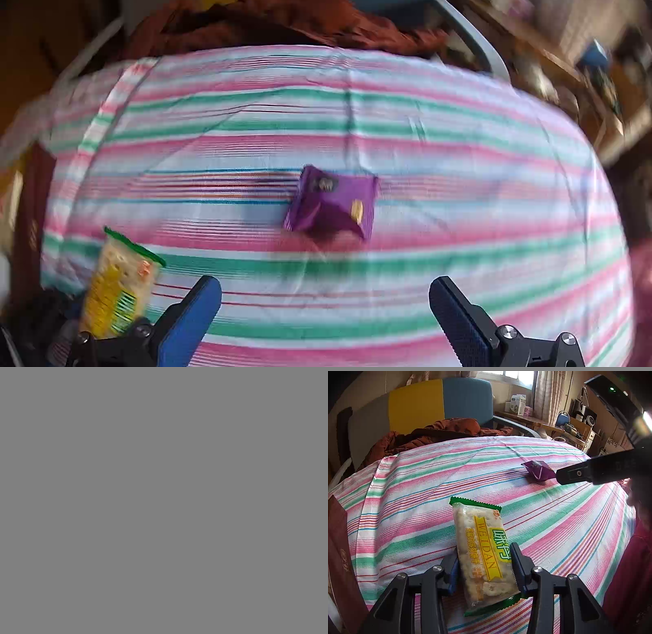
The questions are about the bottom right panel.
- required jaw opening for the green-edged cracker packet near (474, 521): 4.4 cm
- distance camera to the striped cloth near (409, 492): 16.6 cm
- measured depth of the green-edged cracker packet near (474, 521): 11.2 cm
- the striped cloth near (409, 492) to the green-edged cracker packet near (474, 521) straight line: 13.0 cm
